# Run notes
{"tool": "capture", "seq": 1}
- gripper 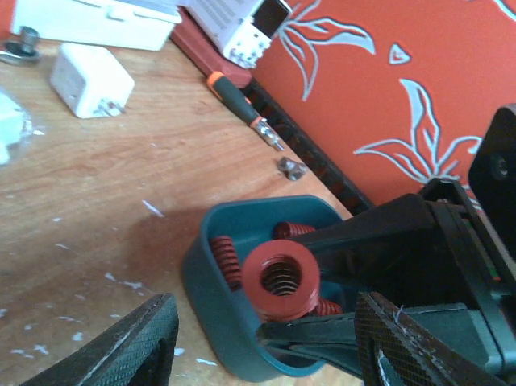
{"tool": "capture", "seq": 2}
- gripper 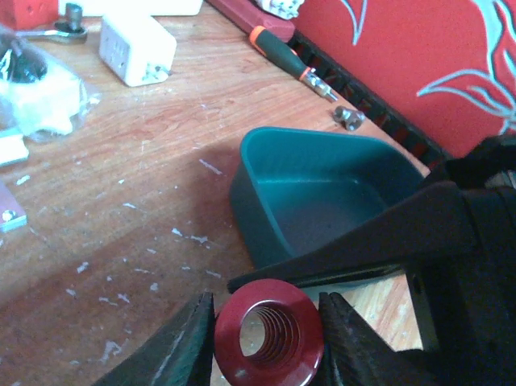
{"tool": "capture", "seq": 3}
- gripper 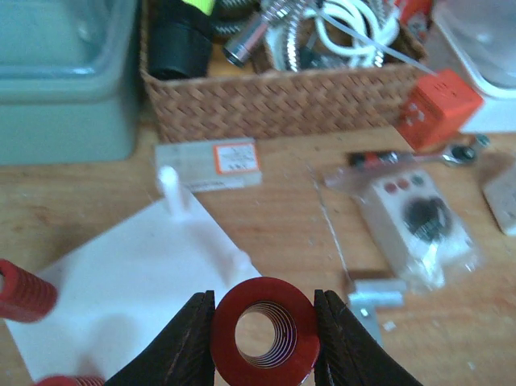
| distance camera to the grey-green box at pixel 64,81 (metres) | 0.20 |
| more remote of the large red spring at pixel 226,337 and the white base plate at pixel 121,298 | white base plate |
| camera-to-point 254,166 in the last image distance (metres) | 0.30 |
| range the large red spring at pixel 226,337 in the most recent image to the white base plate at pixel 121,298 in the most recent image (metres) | 0.18 |
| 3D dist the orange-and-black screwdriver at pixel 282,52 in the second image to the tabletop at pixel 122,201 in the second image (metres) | 0.41 |
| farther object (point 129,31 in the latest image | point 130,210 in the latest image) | point 130,210 in the latest image |
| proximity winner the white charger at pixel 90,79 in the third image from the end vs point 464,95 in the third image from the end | white charger at pixel 90,79 in the third image from the end |
